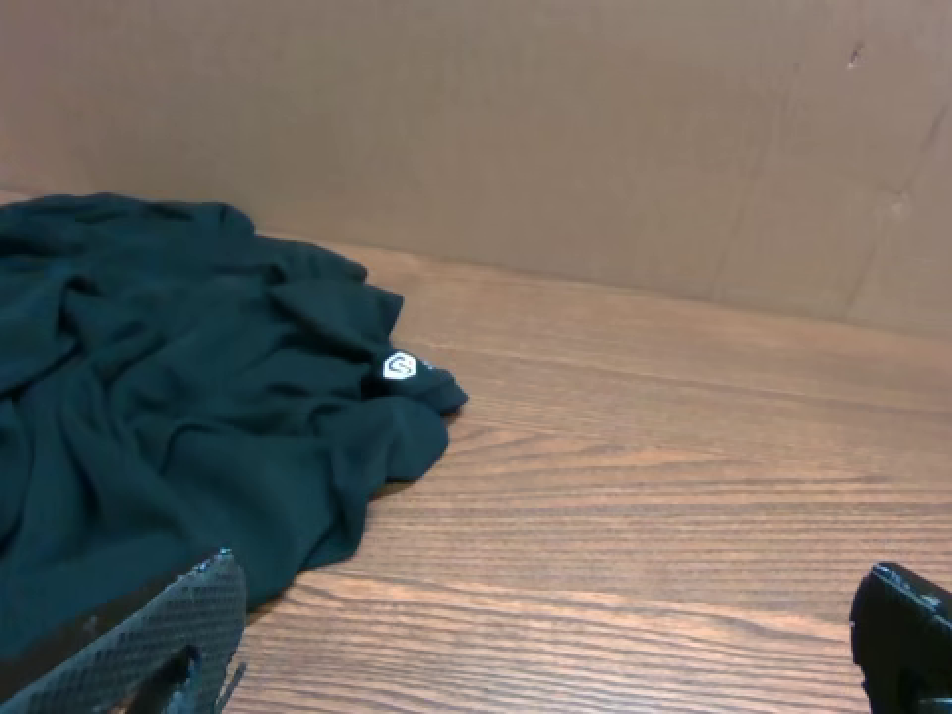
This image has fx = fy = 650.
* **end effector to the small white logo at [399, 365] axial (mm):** 256
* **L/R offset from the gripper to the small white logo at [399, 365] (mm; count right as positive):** -87
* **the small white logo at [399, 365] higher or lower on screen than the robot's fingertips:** higher
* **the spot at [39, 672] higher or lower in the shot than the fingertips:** lower
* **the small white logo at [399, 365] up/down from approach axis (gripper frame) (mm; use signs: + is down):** 93
